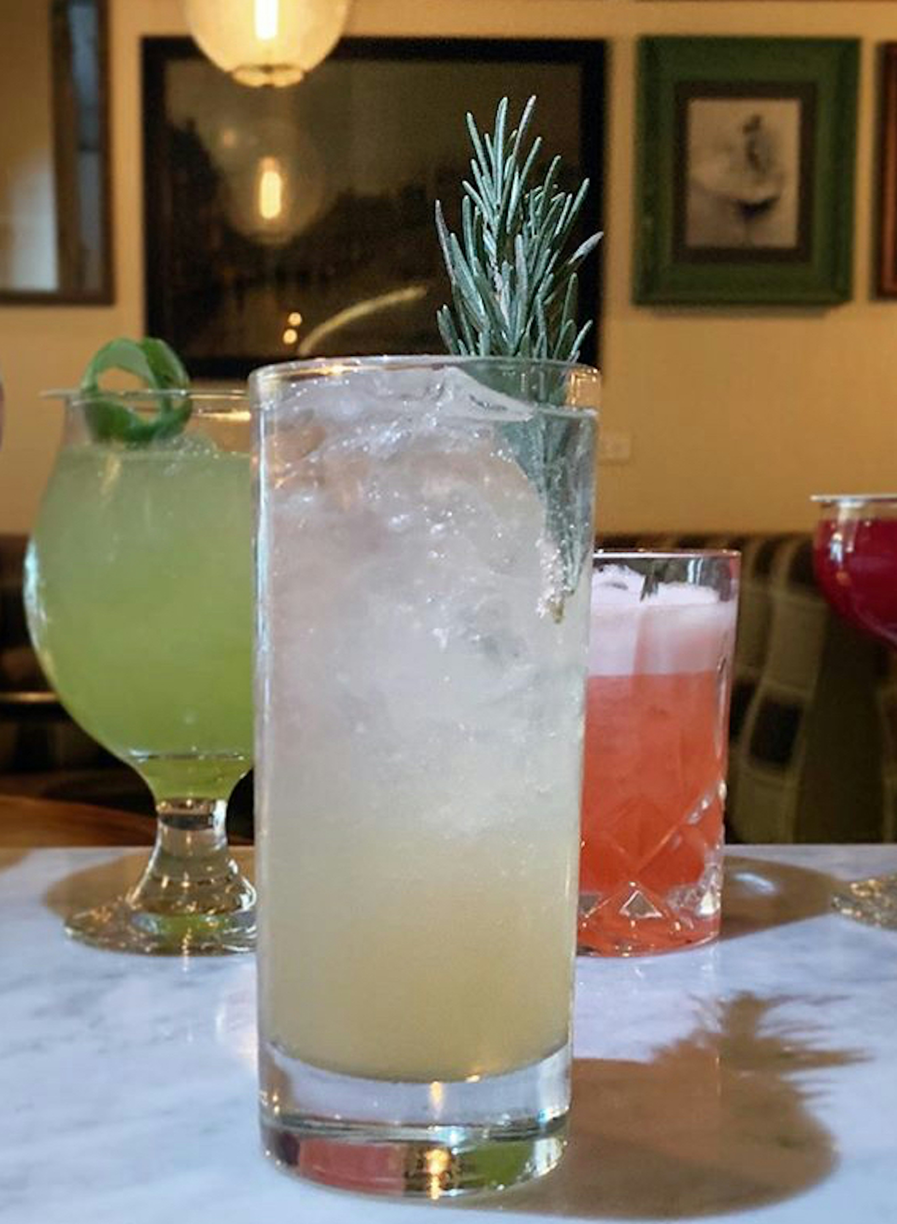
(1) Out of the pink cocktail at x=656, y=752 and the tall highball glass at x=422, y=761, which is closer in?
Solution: the tall highball glass
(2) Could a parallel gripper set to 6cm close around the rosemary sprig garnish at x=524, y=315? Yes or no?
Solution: yes
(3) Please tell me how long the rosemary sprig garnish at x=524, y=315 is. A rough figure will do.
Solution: 10cm
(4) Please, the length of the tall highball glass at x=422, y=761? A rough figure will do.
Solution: 15cm
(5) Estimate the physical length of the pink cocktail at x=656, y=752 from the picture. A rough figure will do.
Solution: 10cm
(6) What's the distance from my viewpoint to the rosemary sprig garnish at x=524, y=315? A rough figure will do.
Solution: 43cm
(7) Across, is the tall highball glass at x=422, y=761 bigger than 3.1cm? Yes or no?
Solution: yes
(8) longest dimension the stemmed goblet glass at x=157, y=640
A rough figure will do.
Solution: 14cm
